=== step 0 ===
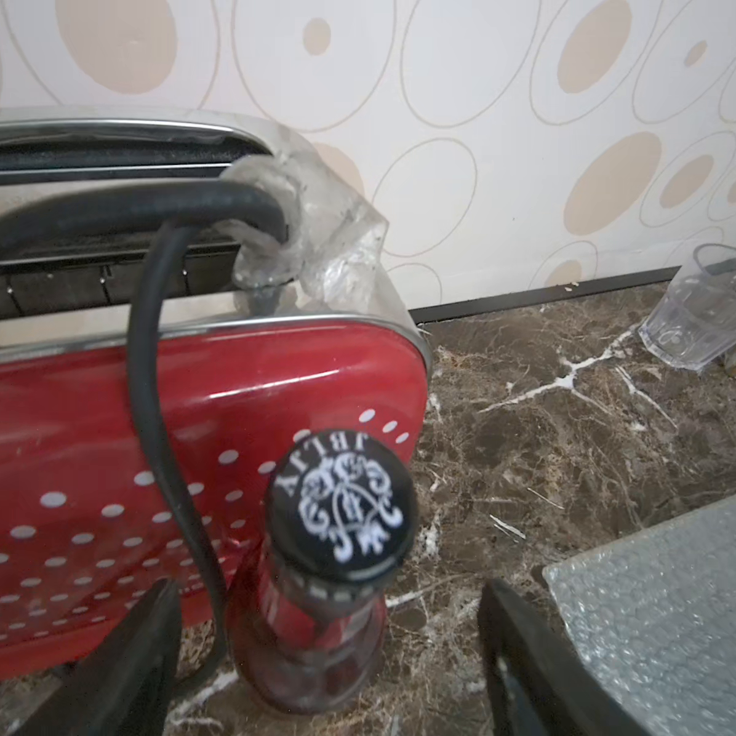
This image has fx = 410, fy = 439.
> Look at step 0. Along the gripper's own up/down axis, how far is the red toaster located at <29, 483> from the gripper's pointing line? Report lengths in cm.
up by 1.3cm
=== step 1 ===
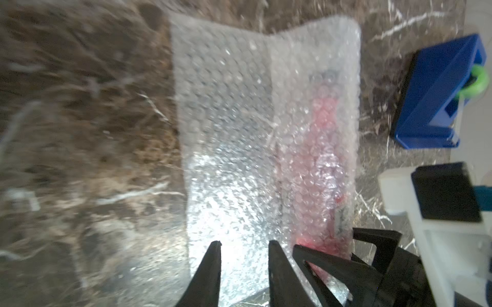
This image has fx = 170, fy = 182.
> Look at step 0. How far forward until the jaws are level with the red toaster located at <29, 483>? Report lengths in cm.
2.2cm
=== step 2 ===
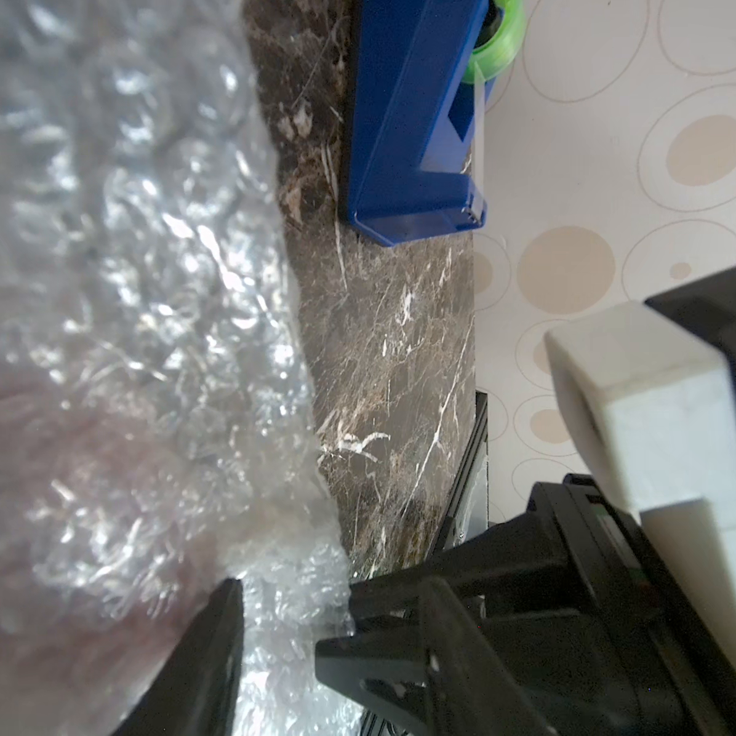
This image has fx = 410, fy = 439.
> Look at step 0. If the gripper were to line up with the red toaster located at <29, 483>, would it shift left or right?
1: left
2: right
1: left
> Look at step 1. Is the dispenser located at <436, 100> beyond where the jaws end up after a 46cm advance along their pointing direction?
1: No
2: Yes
1: No
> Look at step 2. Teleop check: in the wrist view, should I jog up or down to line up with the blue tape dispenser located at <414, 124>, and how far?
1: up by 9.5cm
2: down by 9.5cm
1: up by 9.5cm
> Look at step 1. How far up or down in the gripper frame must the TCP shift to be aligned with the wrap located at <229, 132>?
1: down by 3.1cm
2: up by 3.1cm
2: up by 3.1cm
